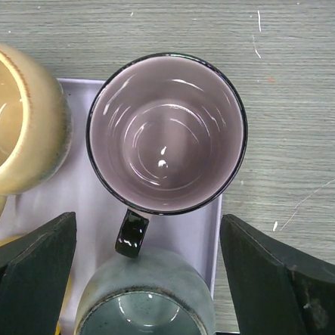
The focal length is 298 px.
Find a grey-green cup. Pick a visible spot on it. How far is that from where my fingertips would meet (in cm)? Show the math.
Where the fingertips would meet: at (147, 220), depth ≈ 14.9 cm
Grey-green cup: at (141, 317), depth ≈ 24.9 cm
Forward = object depth − fingertip depth = 24.9 − 14.9 = 10.0 cm
Right of the fingertips ≈ -0.7 cm
Down from the fingertips ≈ 9.4 cm
Distance = √(forward² + right² + down²) = √(10.0² + (-0.7)² + 9.4²) = 13.7 cm
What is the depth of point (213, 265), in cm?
24.2
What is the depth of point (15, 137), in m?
0.225
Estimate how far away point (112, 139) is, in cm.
19.0
